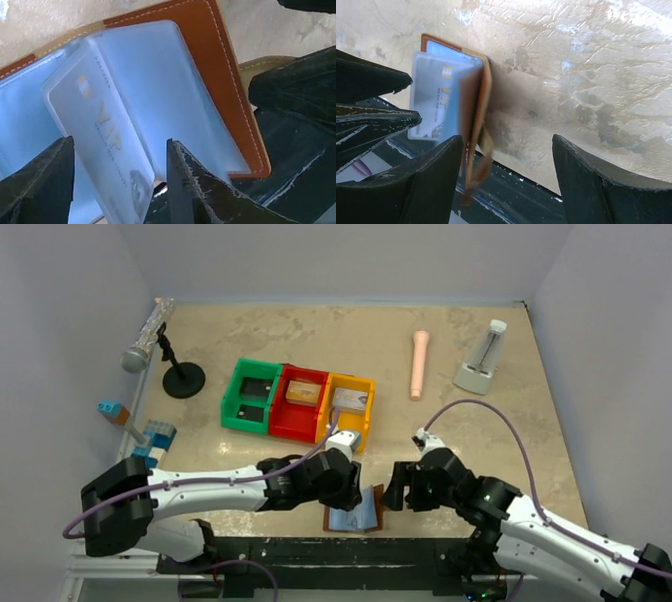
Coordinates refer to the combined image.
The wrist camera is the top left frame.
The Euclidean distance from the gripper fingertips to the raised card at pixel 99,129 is three centimetres.
